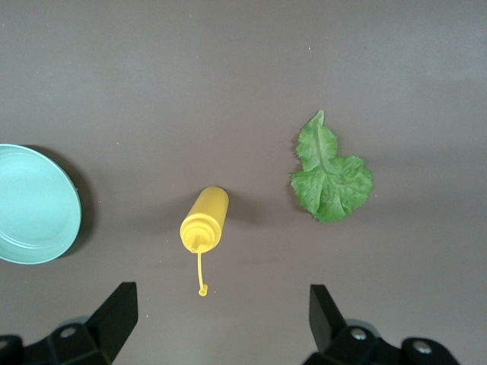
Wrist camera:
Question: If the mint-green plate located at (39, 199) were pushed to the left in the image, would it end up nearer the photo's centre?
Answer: no

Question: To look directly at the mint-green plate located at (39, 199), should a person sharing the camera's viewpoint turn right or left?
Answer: left

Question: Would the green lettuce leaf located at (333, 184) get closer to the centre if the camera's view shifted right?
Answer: yes

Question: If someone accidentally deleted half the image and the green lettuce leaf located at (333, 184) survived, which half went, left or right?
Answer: left

